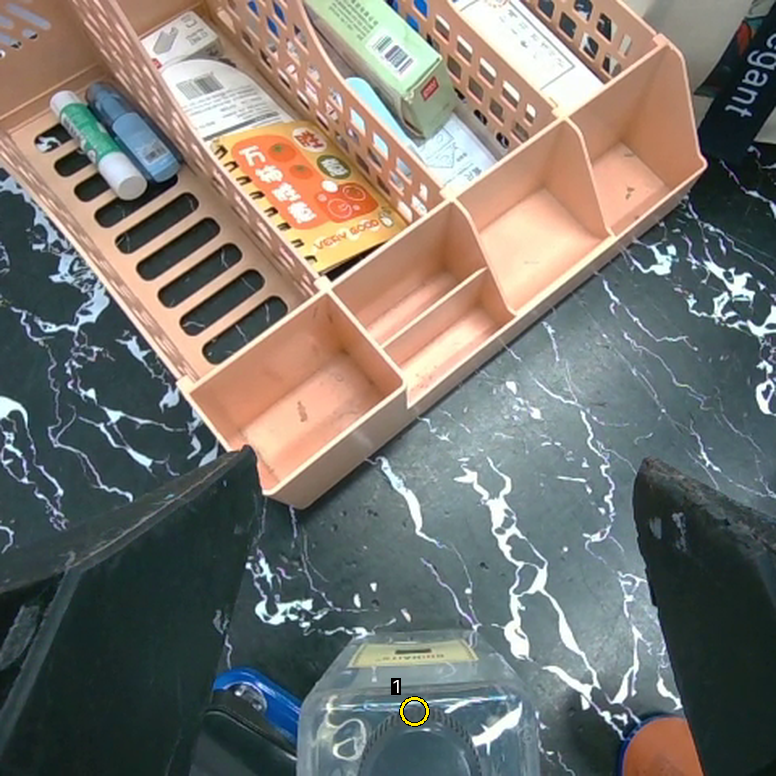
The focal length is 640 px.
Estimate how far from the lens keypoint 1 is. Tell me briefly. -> From the lens, keypoint 1 is about 7.3 inches away.
